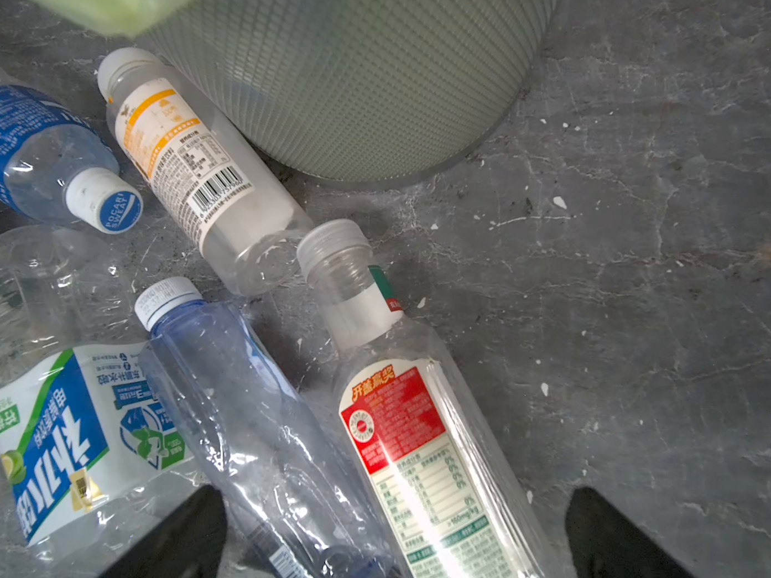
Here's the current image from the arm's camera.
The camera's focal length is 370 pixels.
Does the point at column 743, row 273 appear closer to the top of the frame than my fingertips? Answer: yes
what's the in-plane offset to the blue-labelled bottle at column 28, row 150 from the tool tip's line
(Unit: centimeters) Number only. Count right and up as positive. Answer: -19.4, 6.1
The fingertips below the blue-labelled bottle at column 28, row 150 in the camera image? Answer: yes
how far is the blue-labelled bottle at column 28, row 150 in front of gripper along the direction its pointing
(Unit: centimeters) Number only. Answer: 15.0
